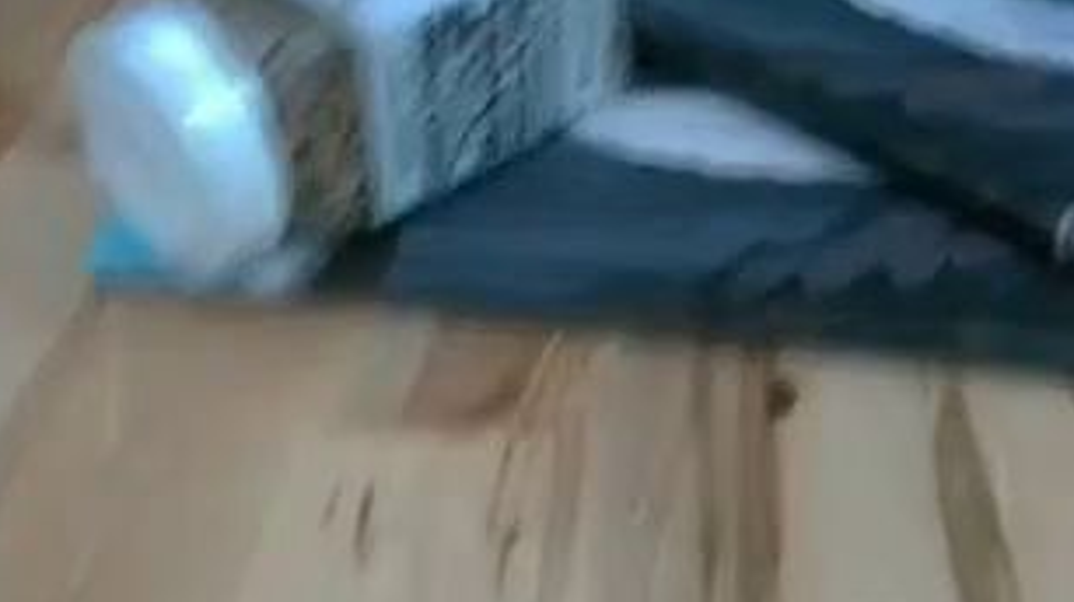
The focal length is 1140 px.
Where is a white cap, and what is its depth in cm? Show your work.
Location: (173, 99)
Edges: (122, 18), (243, 259)
Span in pixels = sqrt((243 - 122)^2 + (259 - 18)^2) = 270 px
Actual span: about 4.2 cm
Depth = focal length * actual span / span in pixels = 1140 * 4.2 / 270 = 17.7 cm
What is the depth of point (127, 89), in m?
0.181
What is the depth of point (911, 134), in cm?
22.4
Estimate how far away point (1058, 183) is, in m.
0.210
